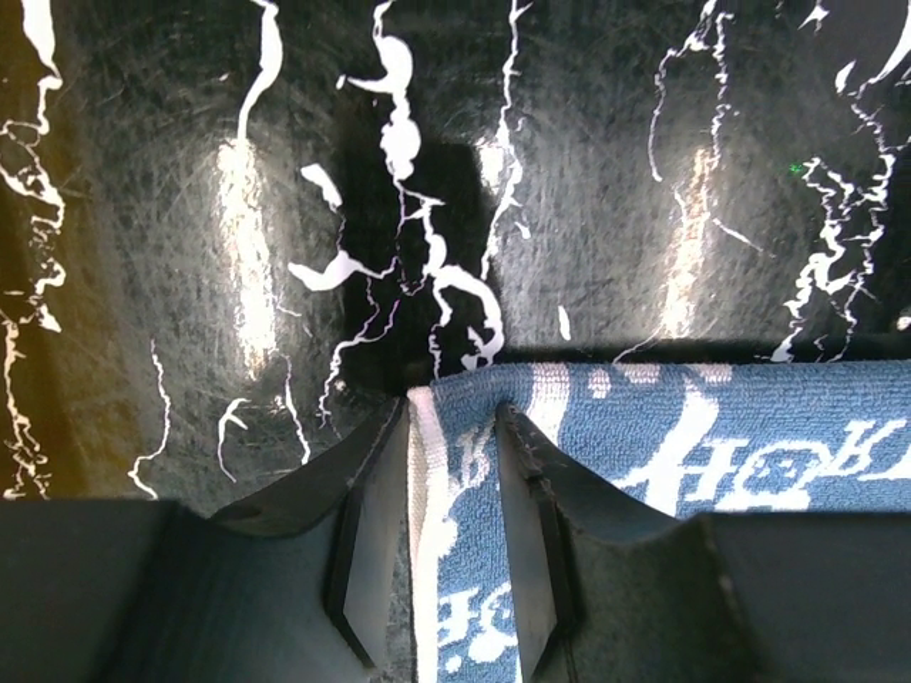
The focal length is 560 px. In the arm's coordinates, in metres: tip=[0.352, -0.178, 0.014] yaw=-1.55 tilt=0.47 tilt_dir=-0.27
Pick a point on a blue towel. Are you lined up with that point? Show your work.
Blue towel: at (691, 440)
Going straight down, the gripper lands at: (450, 418)
Offset right in the picture ≈ 0.067 m
Offset up in the picture ≈ -0.007 m
Picture right, in the arm's axes = (cos(yaw), sin(yaw)) = (cos(-1.55), sin(-1.55)) = (0.021, -1.000)
Picture up, in the arm's axes = (-sin(yaw), cos(yaw)) = (1.000, 0.021)
Move = offset right * picture right + offset up * picture up = 0.067 * (0.021, -1.000) + (-0.007) * (1.000, 0.021) = (-0.006, -0.067) m
New position = tip + move = (0.352, -0.178) + (-0.006, -0.067) = (0.346, -0.245) m
Distance to move = sqrt((-0.006)^2 + (-0.067)^2) = 0.067 m
Lined up (within 0.02 m)? 0.067 >= 0.02, so no
